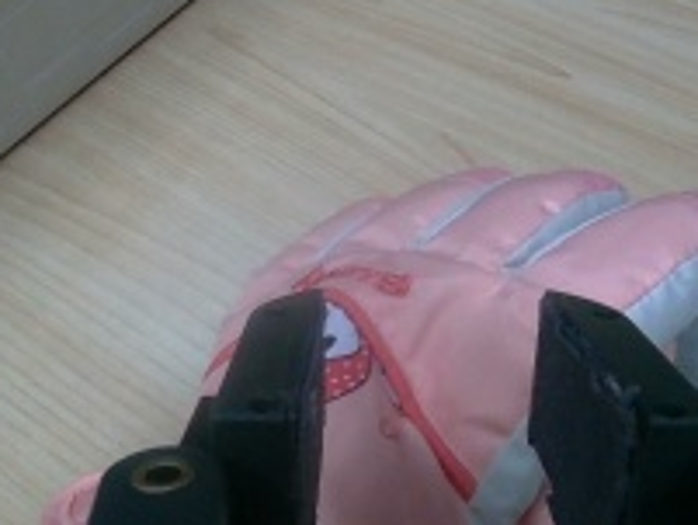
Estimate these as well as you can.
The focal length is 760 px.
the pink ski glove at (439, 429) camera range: 13.0 cm
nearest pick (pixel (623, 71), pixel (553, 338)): Pixel (553, 338)
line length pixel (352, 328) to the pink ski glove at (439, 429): 2.7 cm
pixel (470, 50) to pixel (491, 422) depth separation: 19.3 cm
